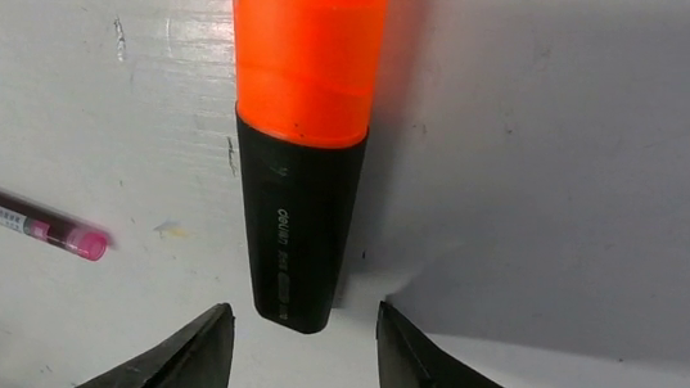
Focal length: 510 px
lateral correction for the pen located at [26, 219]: left
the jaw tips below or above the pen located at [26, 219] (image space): below
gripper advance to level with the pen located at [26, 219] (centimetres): 4.3
